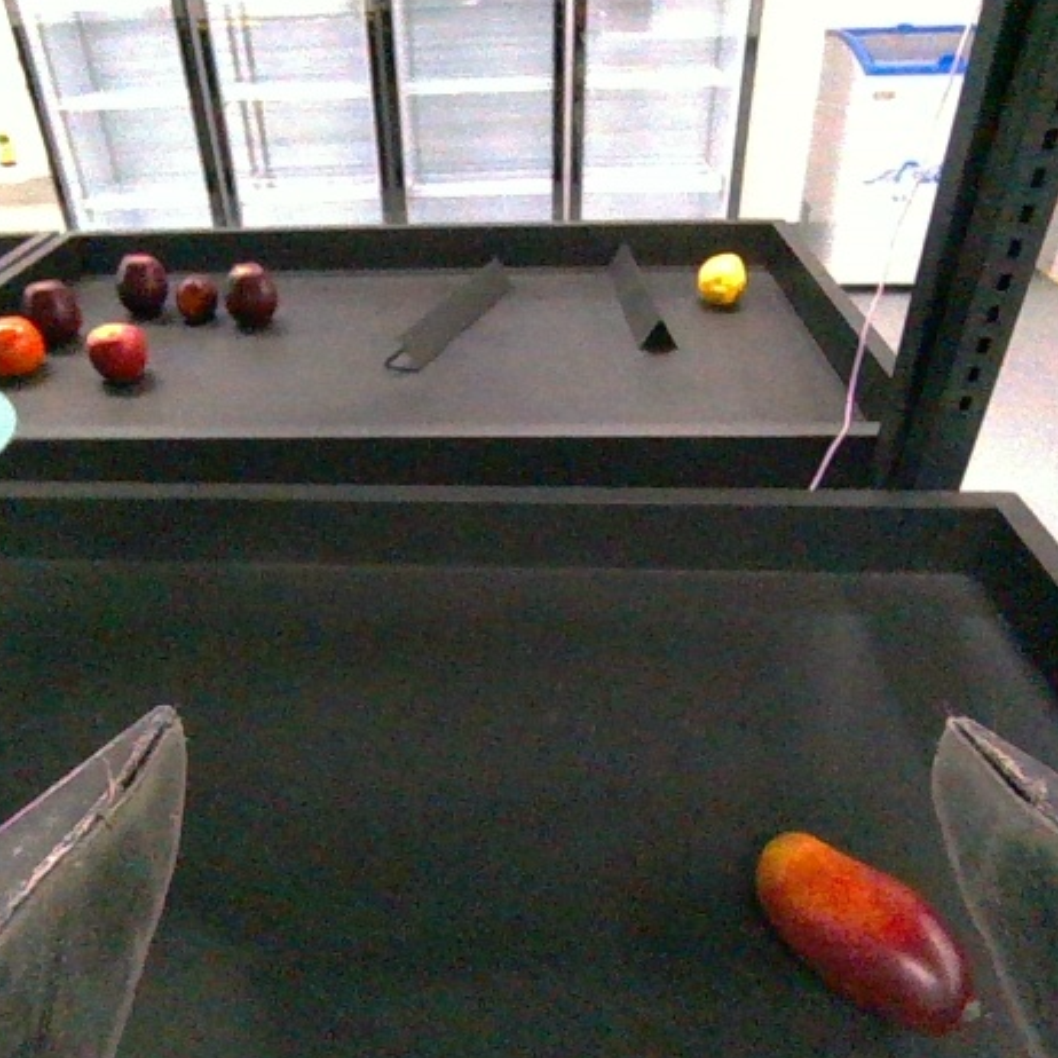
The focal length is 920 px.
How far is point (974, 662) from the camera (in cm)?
70.7
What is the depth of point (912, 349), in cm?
76.9
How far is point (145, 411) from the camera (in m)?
1.107
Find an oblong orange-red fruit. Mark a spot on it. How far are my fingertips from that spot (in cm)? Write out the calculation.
Where the fingertips would meet: at (555, 747), depth ≈ 10.0 cm
Oblong orange-red fruit: at (862, 926), depth ≈ 46.8 cm
Forward = object depth − fingertip depth = 46.8 − 10.0 = 36.8 cm
Right of the fingertips ≈ 18.8 cm
Down from the fingertips ≈ 17.6 cm
Straight-line distance = √(forward² + right² + down²) = √(36.8² + 18.8² + 17.6²) = 44.9 cm
